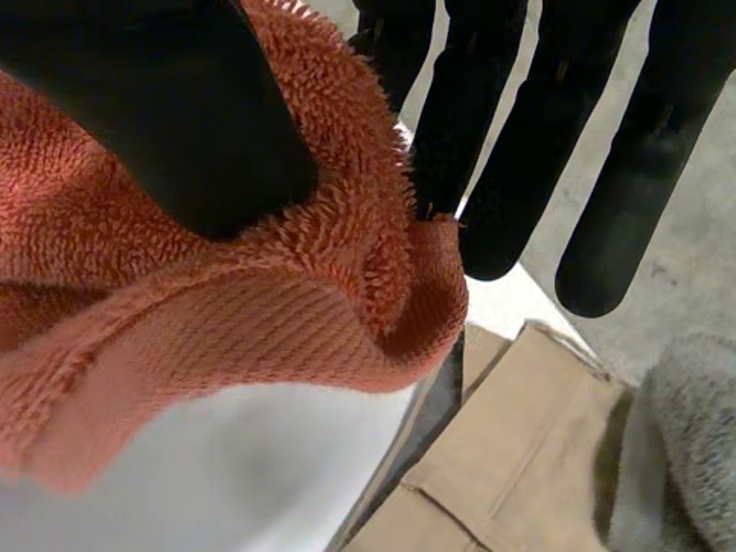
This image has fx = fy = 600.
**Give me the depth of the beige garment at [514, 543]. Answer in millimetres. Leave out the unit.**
225

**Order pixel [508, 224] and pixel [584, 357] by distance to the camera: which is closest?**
pixel [508, 224]

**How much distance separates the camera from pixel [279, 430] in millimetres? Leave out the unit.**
297

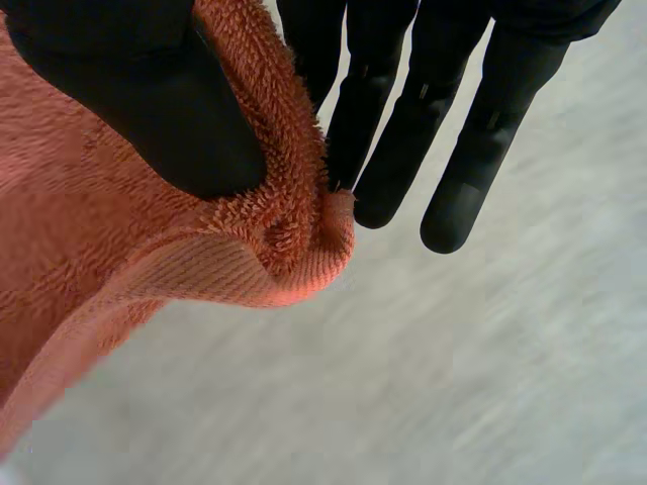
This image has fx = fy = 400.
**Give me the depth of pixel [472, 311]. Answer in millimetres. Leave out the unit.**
579

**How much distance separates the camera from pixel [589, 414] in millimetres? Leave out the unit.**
600

